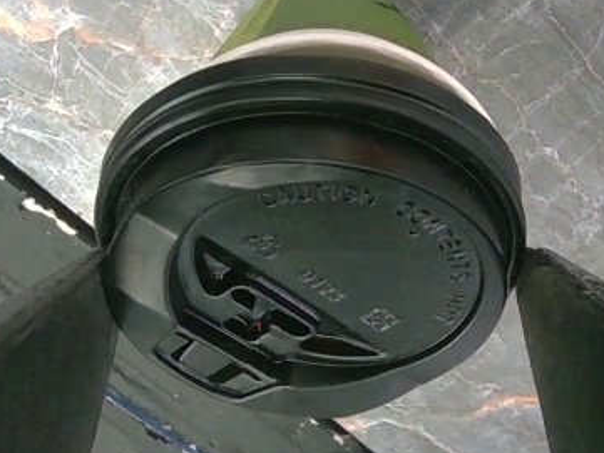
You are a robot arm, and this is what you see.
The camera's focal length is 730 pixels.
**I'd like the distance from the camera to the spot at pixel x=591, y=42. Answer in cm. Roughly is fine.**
25

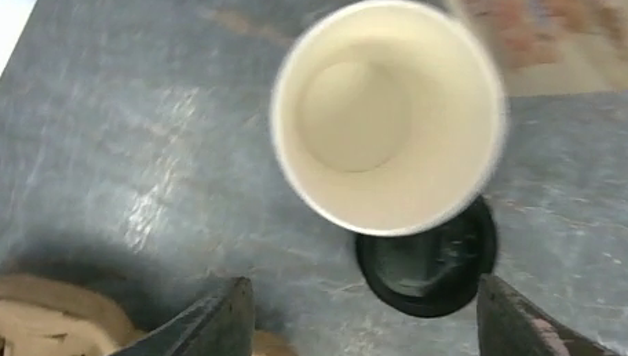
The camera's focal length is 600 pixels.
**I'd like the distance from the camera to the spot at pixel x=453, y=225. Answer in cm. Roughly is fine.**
39

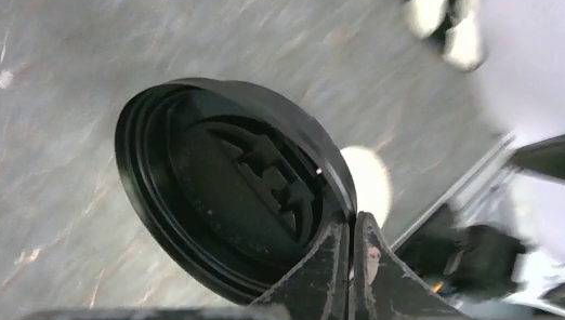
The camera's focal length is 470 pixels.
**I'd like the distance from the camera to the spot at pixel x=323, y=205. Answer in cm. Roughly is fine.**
15

